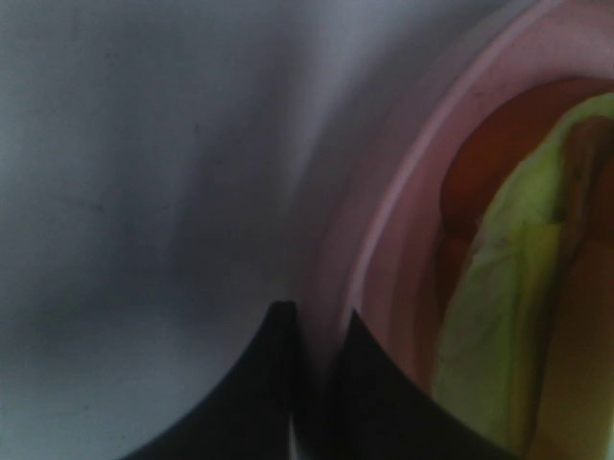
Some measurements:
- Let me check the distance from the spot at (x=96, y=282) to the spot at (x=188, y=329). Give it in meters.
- 0.030 metres
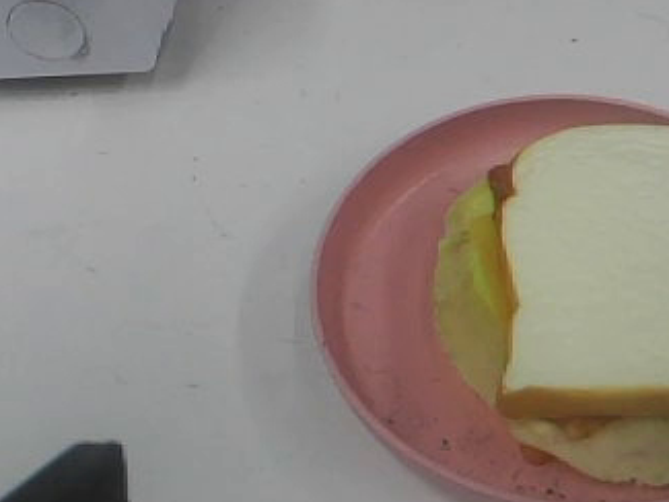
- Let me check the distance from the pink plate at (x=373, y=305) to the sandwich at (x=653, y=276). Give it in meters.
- 0.120 metres
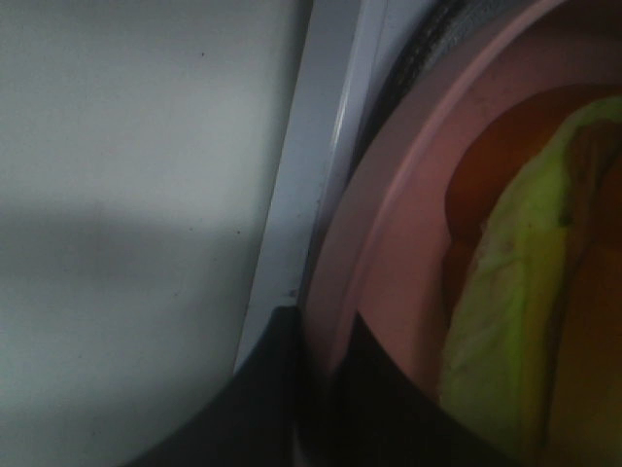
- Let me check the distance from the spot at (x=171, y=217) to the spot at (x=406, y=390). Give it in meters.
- 0.113 metres
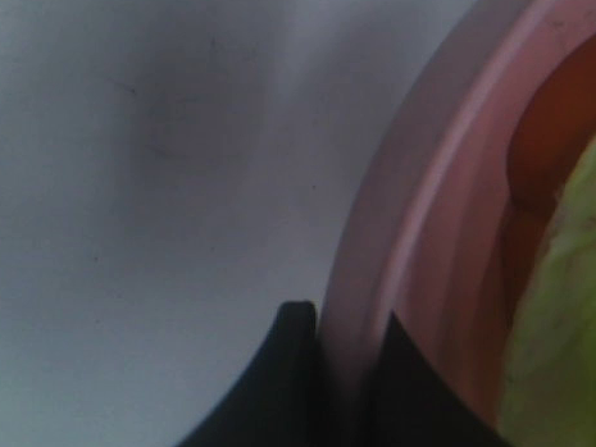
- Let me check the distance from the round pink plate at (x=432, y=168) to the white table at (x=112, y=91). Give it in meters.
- 0.141 metres
